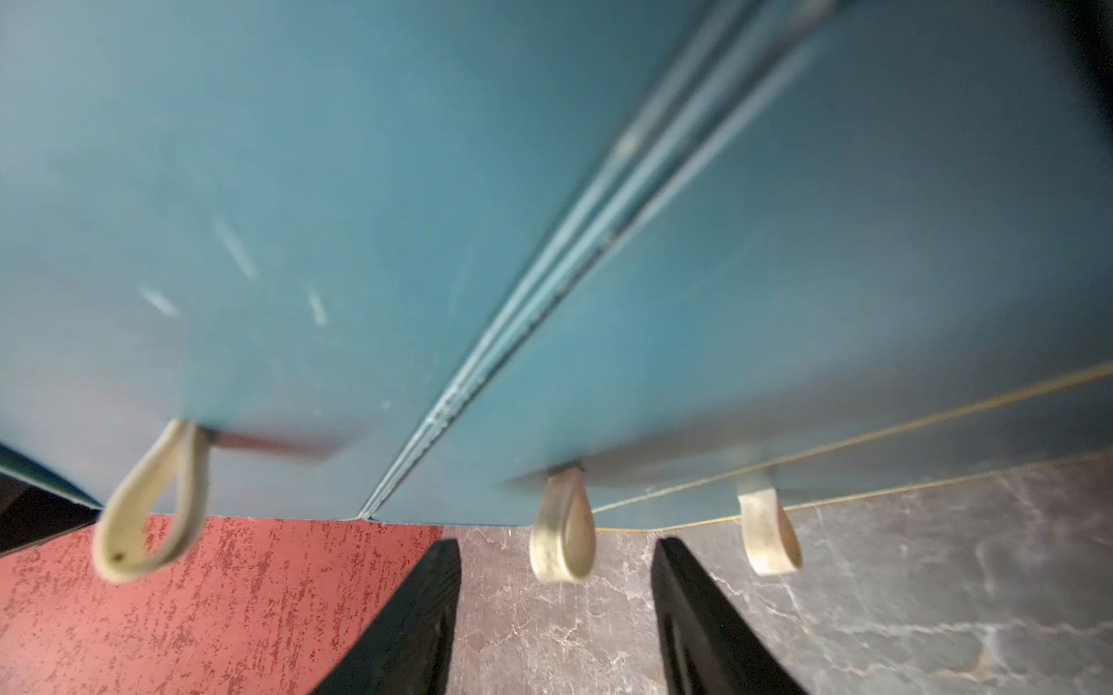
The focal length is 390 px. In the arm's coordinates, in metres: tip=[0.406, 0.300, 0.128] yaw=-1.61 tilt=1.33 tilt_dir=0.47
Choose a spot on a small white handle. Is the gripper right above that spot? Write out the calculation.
Small white handle: at (175, 457)
Spot straight below the gripper: (837, 576)
Error right in the image ≈ 0.016 m, ignoring height (the point only appears left of the landing spot because of the viewpoint)
Error up in the image ≈ 0.011 m
Image right, in the arm's axes = (cos(yaw), sin(yaw)) = (cos(-1.61), sin(-1.61)) = (-0.039, -0.999)
Image up, in the arm's axes = (-sin(yaw), cos(yaw)) = (0.999, -0.039)
Move = error right · image right + error up · image up = 0.016 · (-0.039, -0.999) + 0.011 · (0.999, -0.039) = (0.010, -0.016) m
New position = tip + move = (0.406, 0.300) + (0.010, -0.016) = (0.416, 0.284) m
Length of the move = √(0.010² + (-0.016)²) = 0.019 m
Lined up (within 0.02 m)? 0.019 < 0.02, so yes
